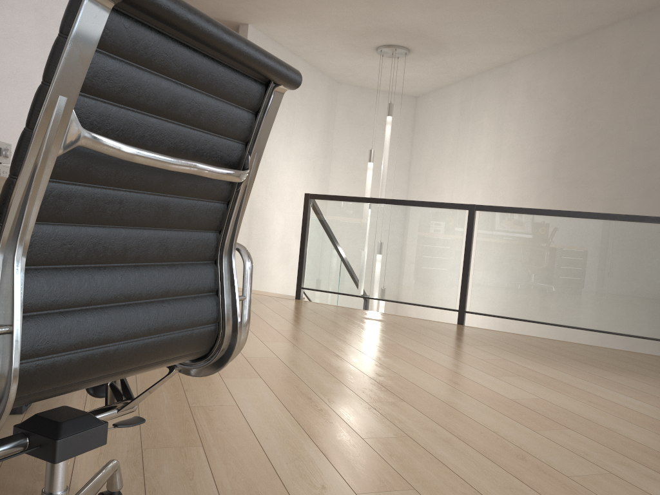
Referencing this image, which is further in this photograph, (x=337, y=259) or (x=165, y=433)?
(x=337, y=259)

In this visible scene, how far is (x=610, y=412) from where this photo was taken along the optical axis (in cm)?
256

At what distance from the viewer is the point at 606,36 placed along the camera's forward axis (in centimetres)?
506

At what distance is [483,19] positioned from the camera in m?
5.16

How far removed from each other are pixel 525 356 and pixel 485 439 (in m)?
1.75

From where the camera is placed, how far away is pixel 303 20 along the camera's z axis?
562 centimetres

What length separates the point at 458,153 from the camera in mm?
7162

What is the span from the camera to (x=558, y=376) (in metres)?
3.17

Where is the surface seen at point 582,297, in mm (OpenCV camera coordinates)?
(1928, 382, 4367)

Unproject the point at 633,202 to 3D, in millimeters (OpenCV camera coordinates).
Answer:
(2475, -370, 4655)

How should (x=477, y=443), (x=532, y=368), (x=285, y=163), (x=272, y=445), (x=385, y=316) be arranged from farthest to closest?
(x=285, y=163) → (x=385, y=316) → (x=532, y=368) → (x=477, y=443) → (x=272, y=445)

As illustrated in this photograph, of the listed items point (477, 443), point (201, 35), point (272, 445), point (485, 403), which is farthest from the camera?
point (485, 403)

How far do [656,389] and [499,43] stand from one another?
3882 millimetres

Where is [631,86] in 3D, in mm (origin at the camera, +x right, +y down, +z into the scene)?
(2512, -1343, 4755)

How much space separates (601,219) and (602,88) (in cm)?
146

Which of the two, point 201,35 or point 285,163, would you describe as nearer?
point 201,35

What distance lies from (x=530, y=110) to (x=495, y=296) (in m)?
2.35

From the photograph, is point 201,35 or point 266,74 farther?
point 266,74

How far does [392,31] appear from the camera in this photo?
569cm

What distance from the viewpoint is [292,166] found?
6.96 metres

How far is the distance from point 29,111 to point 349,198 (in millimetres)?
4538

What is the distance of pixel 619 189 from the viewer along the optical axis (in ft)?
15.8

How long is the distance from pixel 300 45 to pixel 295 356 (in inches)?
173
